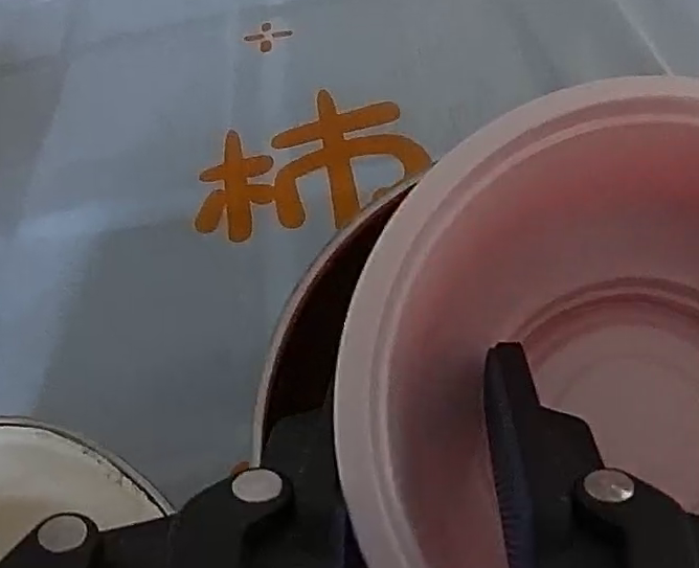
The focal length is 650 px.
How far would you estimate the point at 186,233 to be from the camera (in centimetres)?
21.0

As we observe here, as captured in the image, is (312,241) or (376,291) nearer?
(376,291)

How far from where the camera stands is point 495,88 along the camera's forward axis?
0.23 metres

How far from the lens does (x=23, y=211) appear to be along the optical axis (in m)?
0.22

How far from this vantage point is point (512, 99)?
0.736 ft

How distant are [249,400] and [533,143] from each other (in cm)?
10.9

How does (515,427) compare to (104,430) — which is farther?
(104,430)

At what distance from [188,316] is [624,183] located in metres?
0.13

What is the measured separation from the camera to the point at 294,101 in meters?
0.24

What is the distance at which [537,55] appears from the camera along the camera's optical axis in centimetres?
23.6

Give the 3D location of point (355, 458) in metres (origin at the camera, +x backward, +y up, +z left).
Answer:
(-0.087, -0.024, 0.000)

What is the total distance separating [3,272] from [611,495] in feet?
0.69

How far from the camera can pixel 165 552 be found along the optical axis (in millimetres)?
77

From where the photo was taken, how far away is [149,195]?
0.723ft

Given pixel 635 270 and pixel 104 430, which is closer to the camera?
pixel 635 270

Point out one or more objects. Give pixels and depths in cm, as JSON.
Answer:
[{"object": "pink bowl", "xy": [658, 314], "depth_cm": 13.5}]

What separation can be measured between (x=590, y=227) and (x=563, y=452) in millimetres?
54

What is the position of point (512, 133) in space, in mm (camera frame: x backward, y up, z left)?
(-109, 26, -29)
